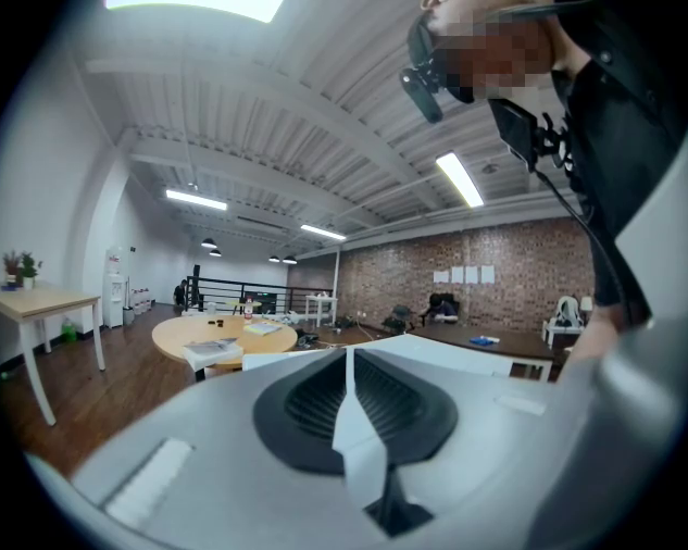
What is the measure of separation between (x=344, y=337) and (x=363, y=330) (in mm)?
785

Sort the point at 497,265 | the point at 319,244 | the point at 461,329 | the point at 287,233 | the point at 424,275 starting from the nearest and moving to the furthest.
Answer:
the point at 461,329, the point at 497,265, the point at 424,275, the point at 287,233, the point at 319,244

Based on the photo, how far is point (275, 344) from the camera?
909mm

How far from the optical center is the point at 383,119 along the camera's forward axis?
1.314m

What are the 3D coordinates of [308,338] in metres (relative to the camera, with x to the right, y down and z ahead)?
(-0.627, 1.117, 2.755)

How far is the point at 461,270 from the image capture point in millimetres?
2585

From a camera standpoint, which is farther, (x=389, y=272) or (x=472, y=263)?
(x=389, y=272)

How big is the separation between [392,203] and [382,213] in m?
0.523

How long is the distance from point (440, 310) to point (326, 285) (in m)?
3.678

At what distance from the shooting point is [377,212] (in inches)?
143.64

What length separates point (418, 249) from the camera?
3.308 metres

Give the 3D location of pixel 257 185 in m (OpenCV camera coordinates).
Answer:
(-1.370, -1.398, 2.208)

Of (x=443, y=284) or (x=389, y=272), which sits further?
(x=389, y=272)

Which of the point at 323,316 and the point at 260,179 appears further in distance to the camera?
the point at 323,316

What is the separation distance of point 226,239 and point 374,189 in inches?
169.64

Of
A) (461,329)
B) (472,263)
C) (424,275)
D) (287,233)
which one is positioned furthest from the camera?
(287,233)

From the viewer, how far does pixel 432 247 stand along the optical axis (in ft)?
10.107

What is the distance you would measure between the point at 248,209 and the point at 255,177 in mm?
1881

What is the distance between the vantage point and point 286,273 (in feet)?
16.120

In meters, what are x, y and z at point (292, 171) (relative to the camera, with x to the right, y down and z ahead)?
(-0.839, -1.689, 2.344)

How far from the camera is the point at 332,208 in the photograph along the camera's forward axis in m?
2.991

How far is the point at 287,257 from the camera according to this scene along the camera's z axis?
4.598m

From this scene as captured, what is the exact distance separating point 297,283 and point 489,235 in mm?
4829
